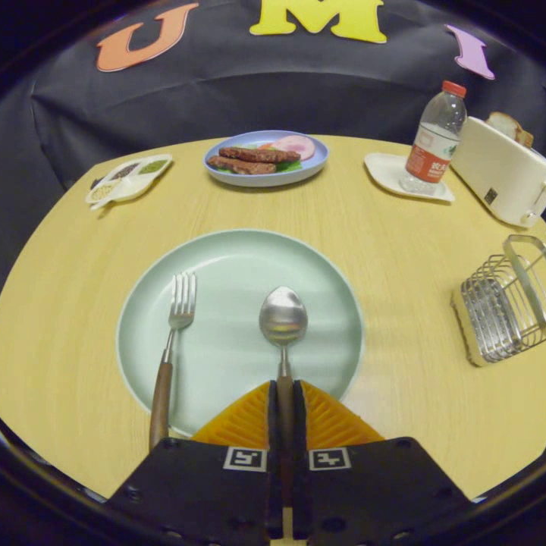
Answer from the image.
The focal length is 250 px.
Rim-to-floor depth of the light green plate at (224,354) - 0.9 inches
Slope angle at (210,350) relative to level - 2°
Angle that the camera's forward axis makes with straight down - 33°
